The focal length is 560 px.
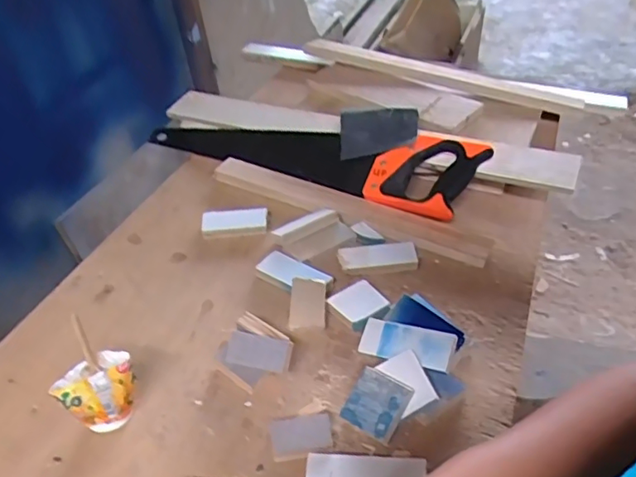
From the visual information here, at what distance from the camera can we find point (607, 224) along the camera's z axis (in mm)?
1936

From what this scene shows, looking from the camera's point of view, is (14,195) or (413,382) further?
(14,195)

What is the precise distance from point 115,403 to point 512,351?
0.40 metres

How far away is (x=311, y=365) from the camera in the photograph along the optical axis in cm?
58.1

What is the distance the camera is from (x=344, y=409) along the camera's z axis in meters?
0.52

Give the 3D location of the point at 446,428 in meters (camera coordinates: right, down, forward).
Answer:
(0.119, 0.176, 0.519)

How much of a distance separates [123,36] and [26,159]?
1.154 ft

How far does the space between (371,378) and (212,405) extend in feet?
0.52

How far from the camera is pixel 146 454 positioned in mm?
513

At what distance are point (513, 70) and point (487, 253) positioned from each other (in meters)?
2.27

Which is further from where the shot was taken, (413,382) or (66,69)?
(66,69)

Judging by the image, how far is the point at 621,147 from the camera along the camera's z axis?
2.29m

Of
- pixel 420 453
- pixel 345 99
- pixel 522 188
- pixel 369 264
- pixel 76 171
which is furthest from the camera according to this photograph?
pixel 76 171

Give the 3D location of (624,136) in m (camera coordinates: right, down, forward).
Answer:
(1.260, -0.420, 2.305)

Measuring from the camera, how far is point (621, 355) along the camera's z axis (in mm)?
1484

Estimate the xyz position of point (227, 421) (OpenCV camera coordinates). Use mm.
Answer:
(-86, 175, 534)

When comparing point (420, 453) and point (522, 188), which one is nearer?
point (420, 453)

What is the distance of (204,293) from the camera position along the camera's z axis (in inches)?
25.98

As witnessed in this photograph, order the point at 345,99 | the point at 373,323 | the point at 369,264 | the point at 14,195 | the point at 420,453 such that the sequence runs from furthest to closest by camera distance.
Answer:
1. the point at 14,195
2. the point at 345,99
3. the point at 369,264
4. the point at 373,323
5. the point at 420,453

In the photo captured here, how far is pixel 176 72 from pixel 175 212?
2.253 feet

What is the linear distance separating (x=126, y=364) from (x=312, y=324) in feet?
0.64

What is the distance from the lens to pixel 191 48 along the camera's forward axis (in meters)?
1.35

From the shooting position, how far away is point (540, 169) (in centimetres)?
73.9
